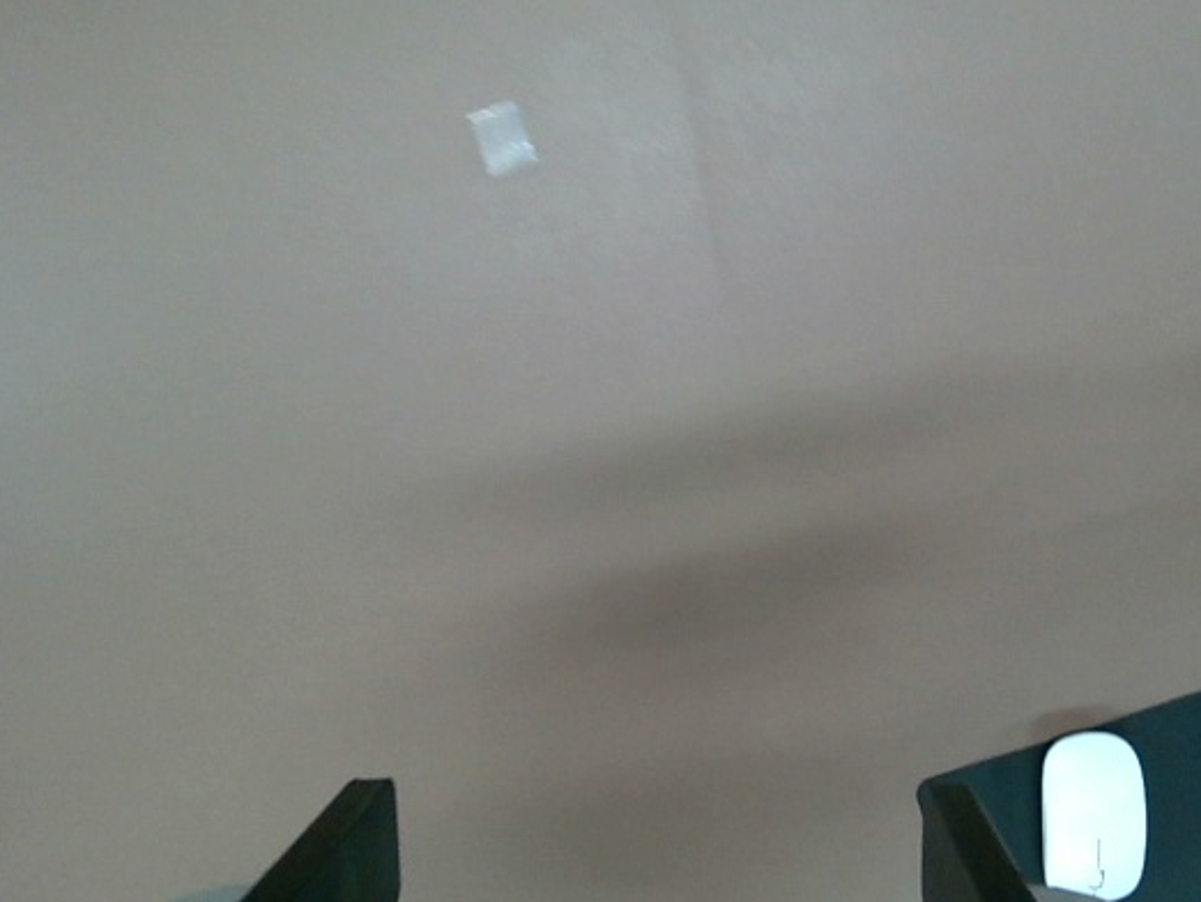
### Measure the width of the mouse at (1091, 767) from the image. Give it in centimeters. Format: JSON
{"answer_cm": 6.0}

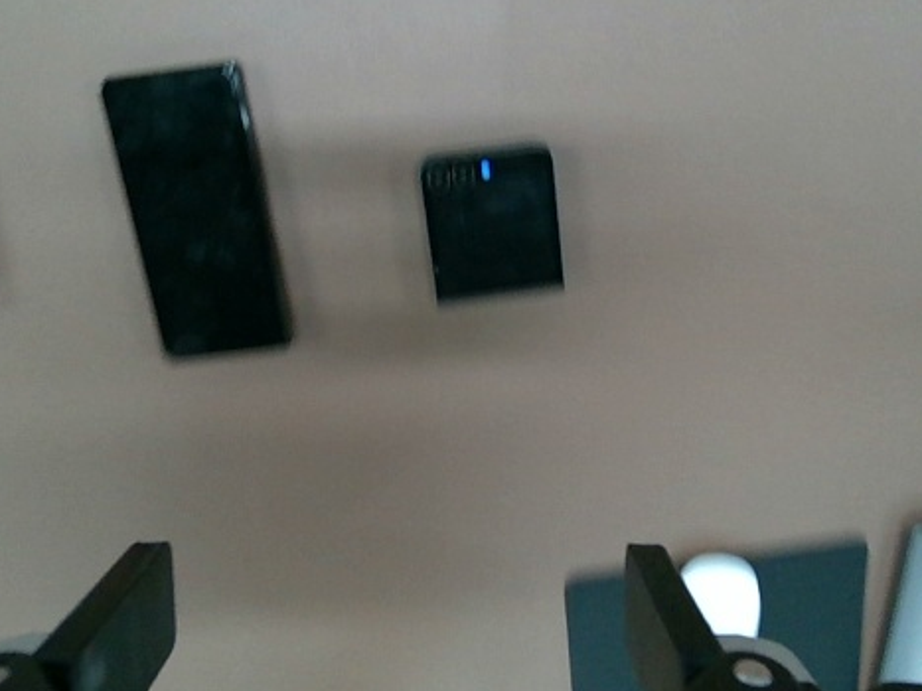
### Measure the width of the phone at (180, 125) from the image. Give it in centimeters. Format: JSON
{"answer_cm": 7.2}

